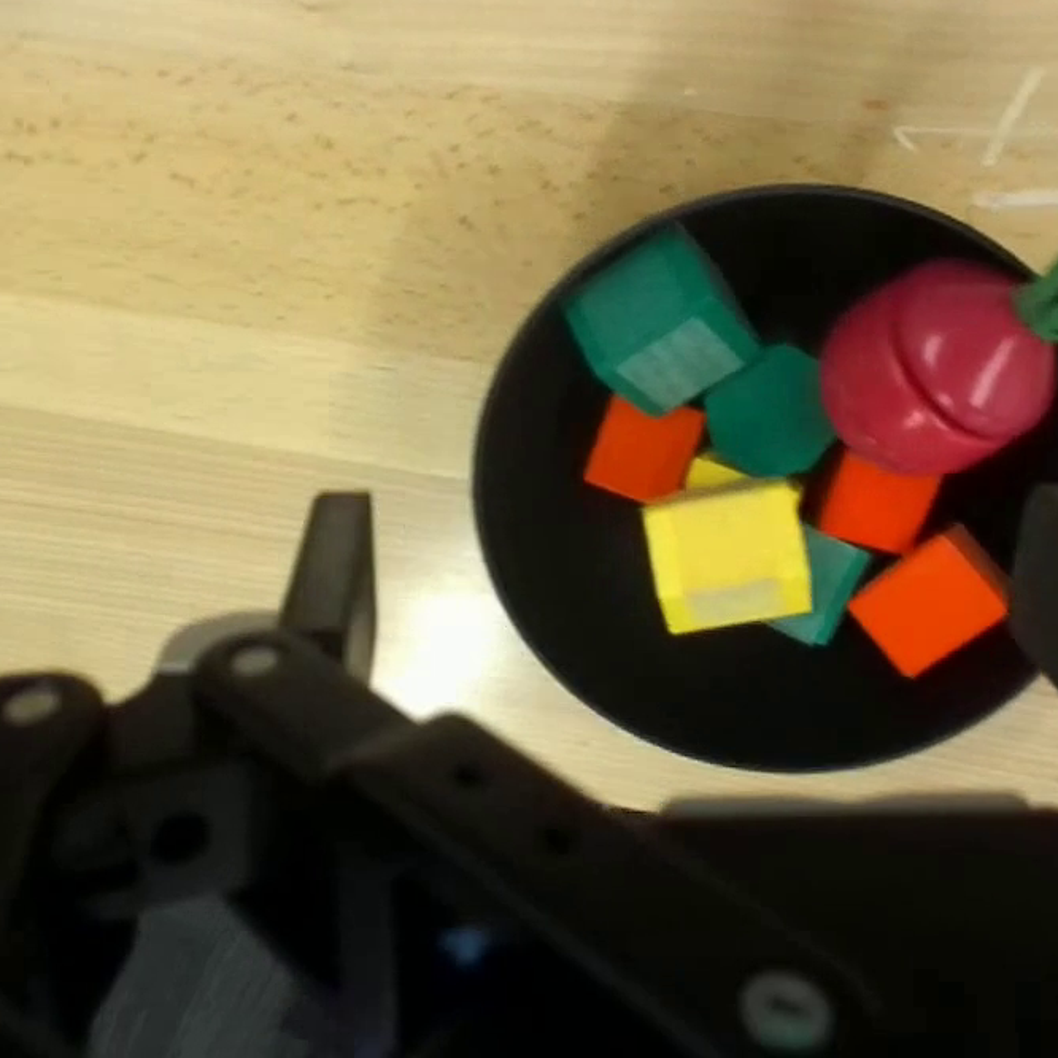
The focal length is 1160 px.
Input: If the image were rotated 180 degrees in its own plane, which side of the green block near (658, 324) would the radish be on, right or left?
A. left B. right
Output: A. left
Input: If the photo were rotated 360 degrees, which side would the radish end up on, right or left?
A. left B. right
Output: B. right
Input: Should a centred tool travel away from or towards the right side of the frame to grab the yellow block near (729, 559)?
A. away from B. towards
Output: B. towards
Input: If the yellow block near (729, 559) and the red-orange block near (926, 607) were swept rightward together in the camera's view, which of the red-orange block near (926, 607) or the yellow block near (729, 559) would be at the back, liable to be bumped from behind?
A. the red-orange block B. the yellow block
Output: B. the yellow block
